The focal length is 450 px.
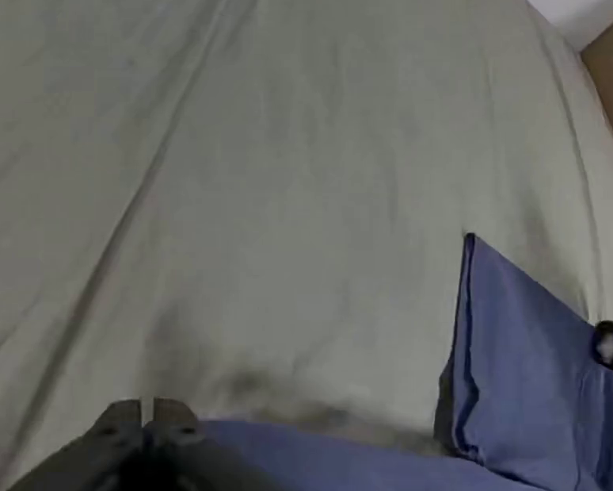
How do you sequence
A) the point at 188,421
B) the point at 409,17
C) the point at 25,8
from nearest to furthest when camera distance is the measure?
the point at 188,421 < the point at 25,8 < the point at 409,17

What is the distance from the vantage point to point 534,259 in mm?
394

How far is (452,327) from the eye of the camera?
0.29 metres

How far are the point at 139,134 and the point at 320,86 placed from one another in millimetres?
144

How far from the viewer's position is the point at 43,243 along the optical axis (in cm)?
16.7

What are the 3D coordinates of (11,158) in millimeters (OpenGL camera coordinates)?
(-131, 40, -170)

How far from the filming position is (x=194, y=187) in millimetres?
220

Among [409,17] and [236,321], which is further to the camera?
[409,17]

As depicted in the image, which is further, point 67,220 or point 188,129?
point 188,129

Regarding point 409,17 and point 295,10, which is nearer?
point 295,10

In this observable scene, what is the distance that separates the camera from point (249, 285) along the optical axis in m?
0.22

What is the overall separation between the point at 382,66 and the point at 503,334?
0.23 metres

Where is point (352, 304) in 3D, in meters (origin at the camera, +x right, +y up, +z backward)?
(0.026, -0.032, -0.252)

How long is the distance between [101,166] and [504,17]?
2.410 feet

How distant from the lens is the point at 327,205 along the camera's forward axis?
0.27 metres

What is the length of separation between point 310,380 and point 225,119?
148 millimetres

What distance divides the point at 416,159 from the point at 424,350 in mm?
140

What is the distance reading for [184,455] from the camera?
0.268 feet

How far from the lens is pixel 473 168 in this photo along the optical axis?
15.06 inches

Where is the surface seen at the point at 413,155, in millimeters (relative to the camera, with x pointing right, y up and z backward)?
(83, 65, -337)

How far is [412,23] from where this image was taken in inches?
17.28

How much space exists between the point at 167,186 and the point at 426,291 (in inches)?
6.92

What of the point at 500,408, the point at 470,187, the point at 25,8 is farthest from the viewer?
the point at 470,187
